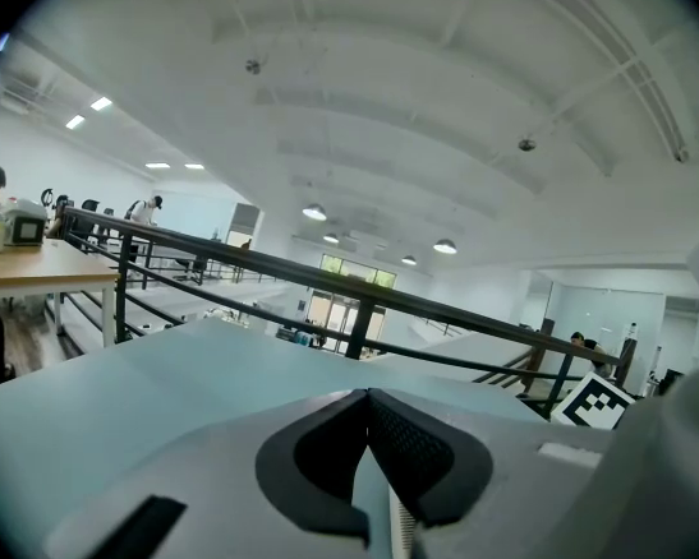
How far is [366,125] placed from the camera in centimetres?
299.9

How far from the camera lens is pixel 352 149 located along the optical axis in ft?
12.463

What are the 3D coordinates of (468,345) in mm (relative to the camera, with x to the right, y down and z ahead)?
(1670, 930, 2332)

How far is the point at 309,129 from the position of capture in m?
3.453

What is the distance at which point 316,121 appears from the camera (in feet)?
10.520

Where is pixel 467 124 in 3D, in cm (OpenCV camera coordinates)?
(171.7, -241.6, 218.4)

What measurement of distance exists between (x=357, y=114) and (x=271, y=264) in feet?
11.486

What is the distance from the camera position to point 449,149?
9.253 ft

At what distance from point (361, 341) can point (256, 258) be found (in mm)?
533

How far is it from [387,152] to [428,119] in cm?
119.2

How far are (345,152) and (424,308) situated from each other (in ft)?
14.480

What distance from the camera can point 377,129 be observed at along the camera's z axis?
3004 mm

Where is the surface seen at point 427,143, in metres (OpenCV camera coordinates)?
(1.335, -2.467, 2.898)

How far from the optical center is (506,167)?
2536 millimetres

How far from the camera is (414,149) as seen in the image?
3177 mm

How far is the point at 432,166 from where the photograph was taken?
11.217 feet

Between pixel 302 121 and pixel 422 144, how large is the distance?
2.387 m
